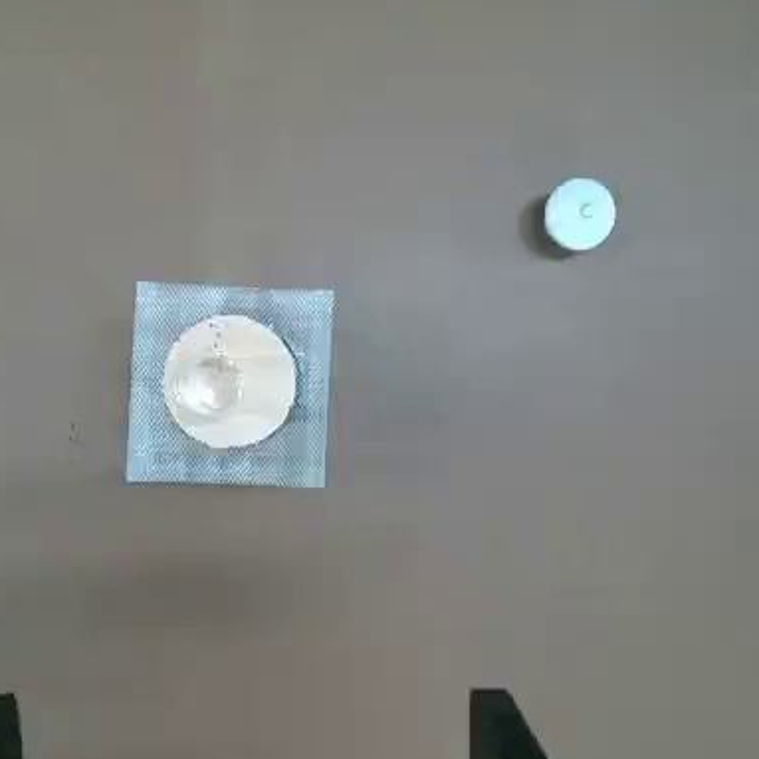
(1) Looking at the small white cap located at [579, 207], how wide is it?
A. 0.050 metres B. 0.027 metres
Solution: A
